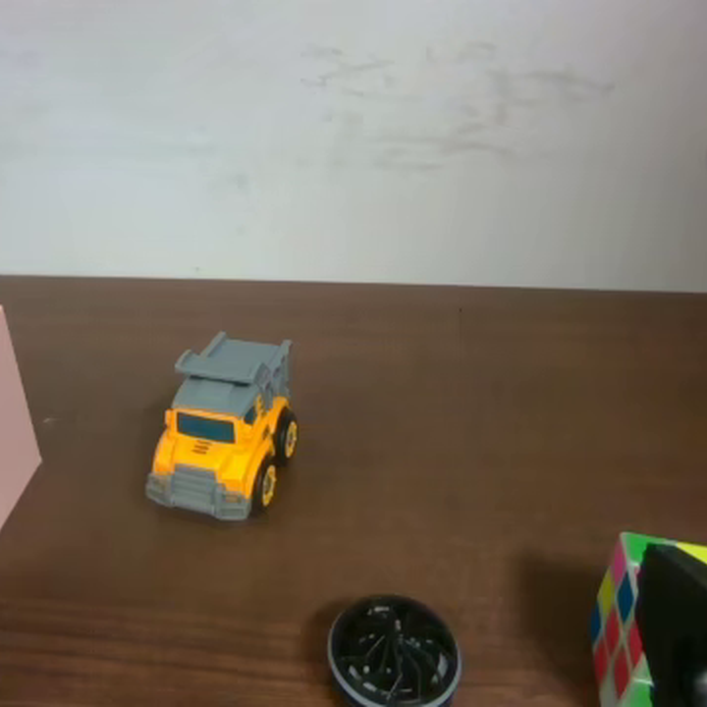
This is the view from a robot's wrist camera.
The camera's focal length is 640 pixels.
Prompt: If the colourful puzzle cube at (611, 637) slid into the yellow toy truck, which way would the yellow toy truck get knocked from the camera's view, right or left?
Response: left

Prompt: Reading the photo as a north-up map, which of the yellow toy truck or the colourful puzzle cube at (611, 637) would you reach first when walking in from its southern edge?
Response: the colourful puzzle cube

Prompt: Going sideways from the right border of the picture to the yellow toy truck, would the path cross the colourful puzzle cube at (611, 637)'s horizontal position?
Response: yes

